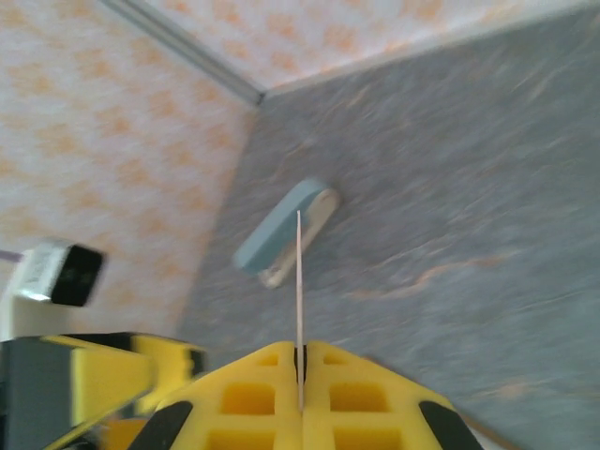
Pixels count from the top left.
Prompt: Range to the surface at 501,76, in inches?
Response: 14.3

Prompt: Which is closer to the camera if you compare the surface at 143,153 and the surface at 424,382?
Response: surface at 424,382

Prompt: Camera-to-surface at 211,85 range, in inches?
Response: 29.2

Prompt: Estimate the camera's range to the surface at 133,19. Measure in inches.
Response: 24.5

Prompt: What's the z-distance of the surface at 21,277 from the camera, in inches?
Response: 9.6

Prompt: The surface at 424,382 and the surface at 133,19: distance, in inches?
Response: 27.5

